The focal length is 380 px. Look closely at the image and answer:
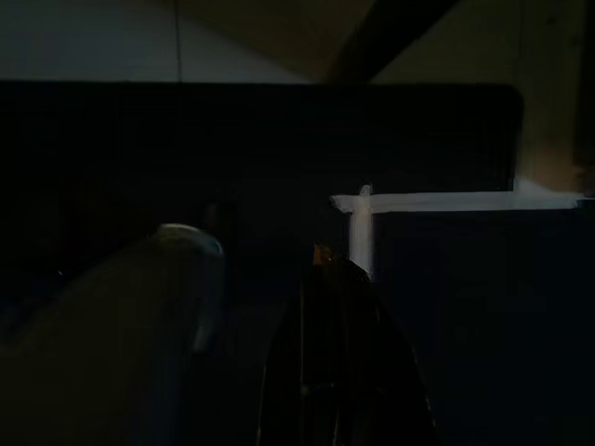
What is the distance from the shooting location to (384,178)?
652 millimetres

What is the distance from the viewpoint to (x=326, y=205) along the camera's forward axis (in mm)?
648

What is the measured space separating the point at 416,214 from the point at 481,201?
12.3 centimetres

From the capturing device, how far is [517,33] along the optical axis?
0.665 m

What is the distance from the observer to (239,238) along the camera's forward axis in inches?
25.28

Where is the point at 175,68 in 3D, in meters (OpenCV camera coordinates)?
(-0.199, -0.241, 0.614)

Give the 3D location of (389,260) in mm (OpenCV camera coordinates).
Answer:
(164, 80, 665)

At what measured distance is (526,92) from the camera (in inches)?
26.46

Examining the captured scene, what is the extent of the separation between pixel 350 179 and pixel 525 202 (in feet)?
1.085

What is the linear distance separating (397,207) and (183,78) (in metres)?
0.422

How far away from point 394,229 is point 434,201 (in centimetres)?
8.8

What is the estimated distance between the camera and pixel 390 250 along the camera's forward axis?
2.178 ft

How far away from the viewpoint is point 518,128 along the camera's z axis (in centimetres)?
67.2

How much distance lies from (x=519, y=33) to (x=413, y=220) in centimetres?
38.2

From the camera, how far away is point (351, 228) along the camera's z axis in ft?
2.147

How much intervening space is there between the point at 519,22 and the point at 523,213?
0.339m

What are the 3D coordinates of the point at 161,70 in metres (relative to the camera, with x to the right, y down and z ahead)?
(-0.221, -0.237, 0.612)

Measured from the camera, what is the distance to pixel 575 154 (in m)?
0.686
